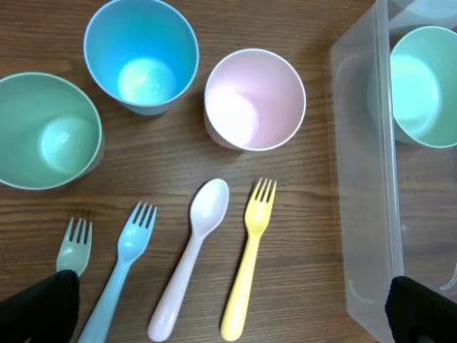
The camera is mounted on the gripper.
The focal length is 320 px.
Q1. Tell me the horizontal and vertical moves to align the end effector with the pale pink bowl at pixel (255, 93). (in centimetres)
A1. 1.8 centimeters to the right, 1.2 centimeters up

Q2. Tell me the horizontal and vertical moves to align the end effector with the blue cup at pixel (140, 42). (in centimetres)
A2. 8.0 centimeters to the left, 5.7 centimeters up

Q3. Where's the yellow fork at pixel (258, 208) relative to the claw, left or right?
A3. right

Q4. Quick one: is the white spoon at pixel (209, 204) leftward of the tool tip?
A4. yep

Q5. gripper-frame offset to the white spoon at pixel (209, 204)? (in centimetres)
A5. 2.4 centimeters to the left, 8.3 centimeters down, 18.3 centimeters forward

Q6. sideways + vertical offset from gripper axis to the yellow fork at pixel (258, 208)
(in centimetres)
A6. 2.3 centimeters to the right, 9.3 centimeters down

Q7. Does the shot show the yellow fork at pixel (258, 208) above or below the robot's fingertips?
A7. above

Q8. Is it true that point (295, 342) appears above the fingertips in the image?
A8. nope

